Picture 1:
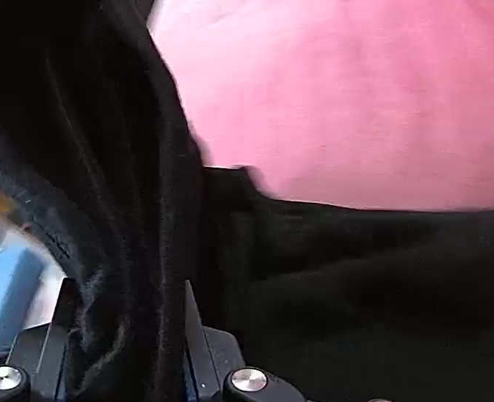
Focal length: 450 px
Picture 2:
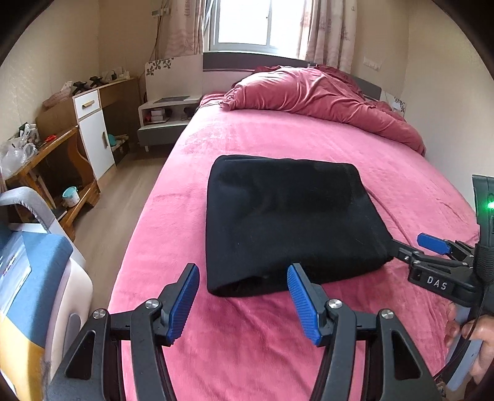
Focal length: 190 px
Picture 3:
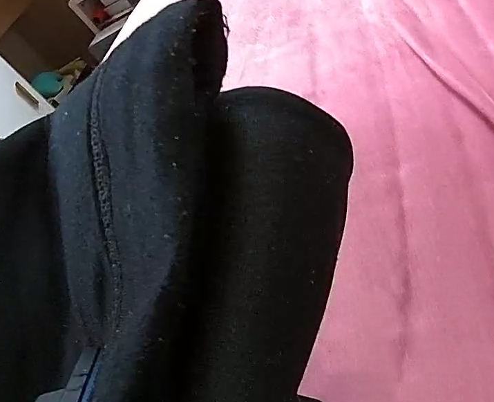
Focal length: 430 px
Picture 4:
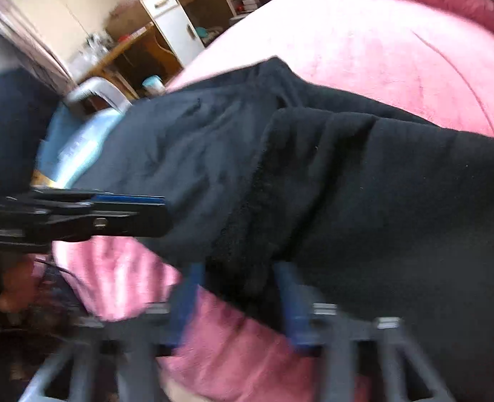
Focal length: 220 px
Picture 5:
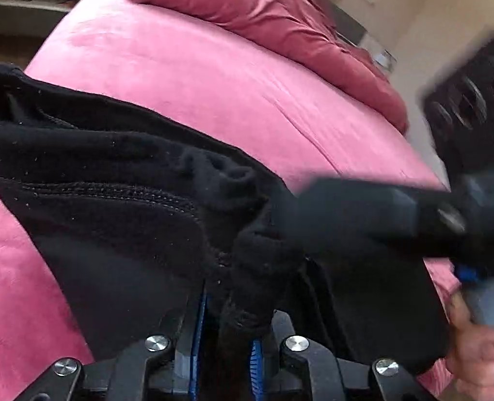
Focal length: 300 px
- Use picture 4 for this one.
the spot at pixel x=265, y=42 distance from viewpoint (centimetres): 33.1
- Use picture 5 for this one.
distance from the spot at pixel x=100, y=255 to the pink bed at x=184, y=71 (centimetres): 50.8
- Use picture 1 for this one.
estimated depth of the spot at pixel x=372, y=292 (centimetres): 28.0
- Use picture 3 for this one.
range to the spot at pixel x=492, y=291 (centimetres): 19.3
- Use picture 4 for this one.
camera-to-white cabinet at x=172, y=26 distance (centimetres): 112.7
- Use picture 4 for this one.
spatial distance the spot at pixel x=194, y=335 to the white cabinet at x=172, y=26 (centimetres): 172.9
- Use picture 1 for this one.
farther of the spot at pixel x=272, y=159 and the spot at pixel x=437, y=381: spot at pixel x=272, y=159
